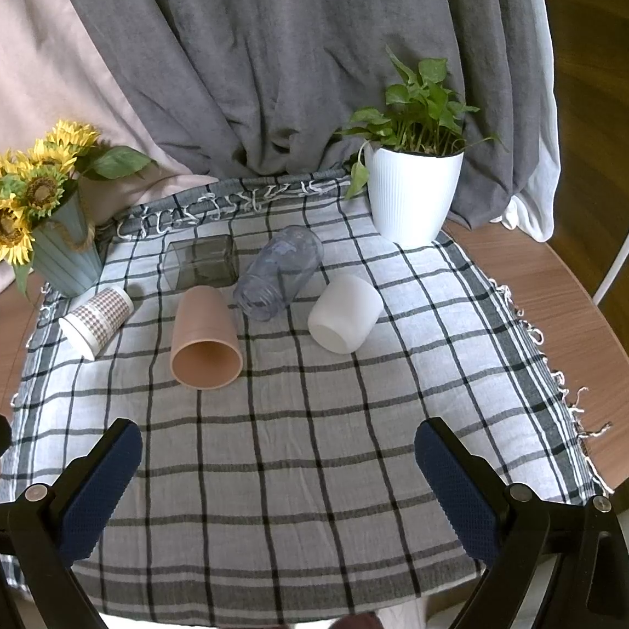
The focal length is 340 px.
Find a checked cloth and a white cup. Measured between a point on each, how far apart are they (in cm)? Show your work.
Checked cloth: pixel (277, 498), depth ≈ 28.3 cm
White cup: pixel (347, 310), depth ≈ 33.7 cm
Gap in the image plane ≈ 18.9 cm
Depth gap = 33.7 − 28.3 = 5.4 cm
Distance = √(gap in the image plane² + depth gap²) = √(18.9² + 5.4²) = 19.7 cm
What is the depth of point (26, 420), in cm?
36.2
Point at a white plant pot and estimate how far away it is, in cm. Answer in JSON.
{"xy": [411, 189], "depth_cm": 38.6}
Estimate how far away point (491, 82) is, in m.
0.31
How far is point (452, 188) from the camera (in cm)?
39.0
